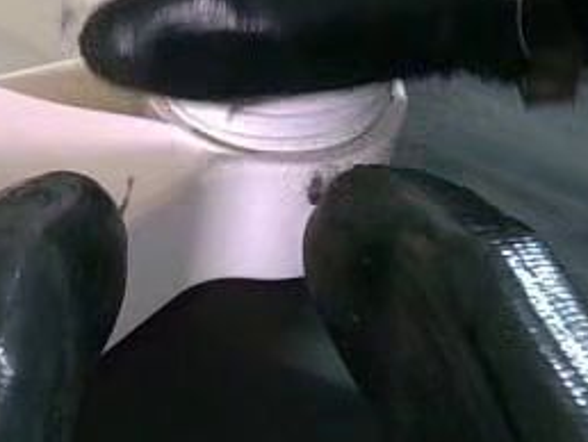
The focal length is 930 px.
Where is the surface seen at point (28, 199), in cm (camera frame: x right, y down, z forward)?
(-2.6, -0.2, 8.9)

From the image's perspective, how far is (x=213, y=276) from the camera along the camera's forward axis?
0.21 metres

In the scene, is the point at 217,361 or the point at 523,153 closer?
the point at 217,361

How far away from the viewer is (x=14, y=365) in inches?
2.49

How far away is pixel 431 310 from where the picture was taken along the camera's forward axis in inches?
2.96

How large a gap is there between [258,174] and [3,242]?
11.3 centimetres

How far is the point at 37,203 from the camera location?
0.09 metres

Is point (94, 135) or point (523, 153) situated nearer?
point (94, 135)

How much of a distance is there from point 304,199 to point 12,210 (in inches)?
4.38

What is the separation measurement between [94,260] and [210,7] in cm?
7.0

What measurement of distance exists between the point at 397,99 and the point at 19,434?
0.15m

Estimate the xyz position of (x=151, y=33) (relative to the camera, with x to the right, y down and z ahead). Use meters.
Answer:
(-0.024, -0.032, 0.153)

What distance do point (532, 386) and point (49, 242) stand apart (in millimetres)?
41

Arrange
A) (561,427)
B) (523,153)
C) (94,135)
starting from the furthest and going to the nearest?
(523,153) → (94,135) → (561,427)

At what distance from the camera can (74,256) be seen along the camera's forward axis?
0.275 feet

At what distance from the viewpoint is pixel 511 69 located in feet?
0.53

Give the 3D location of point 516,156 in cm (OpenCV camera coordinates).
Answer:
(6.1, -1.8, 26.9)

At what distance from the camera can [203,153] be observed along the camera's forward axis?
18.2cm

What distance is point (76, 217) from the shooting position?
0.09 m

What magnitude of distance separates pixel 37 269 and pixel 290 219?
0.12m

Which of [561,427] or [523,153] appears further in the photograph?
[523,153]

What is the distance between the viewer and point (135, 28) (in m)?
0.15

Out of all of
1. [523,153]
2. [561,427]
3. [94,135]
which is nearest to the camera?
[561,427]
